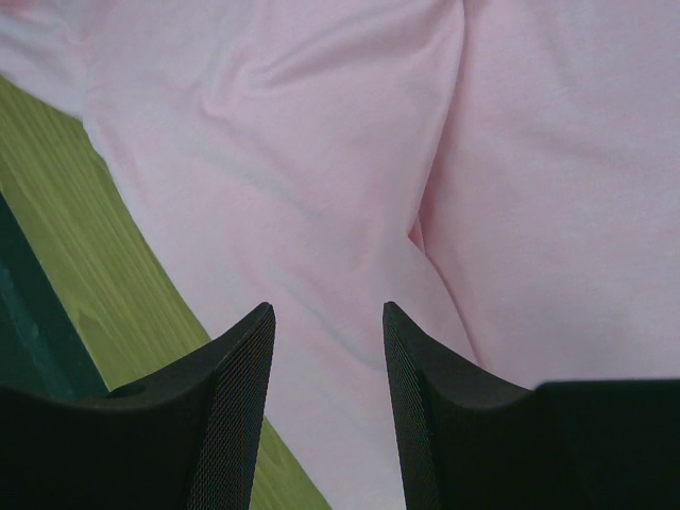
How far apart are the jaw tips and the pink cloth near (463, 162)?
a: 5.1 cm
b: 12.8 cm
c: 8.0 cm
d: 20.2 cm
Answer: b: 12.8 cm
